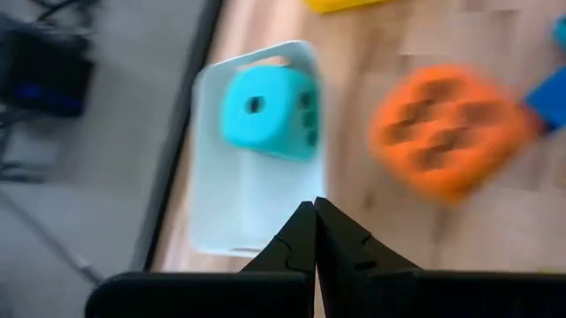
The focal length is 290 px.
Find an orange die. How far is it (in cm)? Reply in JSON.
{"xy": [451, 127], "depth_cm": 18.8}
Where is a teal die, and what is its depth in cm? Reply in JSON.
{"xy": [270, 107], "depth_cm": 25.6}
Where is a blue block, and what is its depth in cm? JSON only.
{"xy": [545, 100], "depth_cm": 20.6}
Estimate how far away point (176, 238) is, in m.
0.406
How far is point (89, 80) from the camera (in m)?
2.261
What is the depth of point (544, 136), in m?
0.227
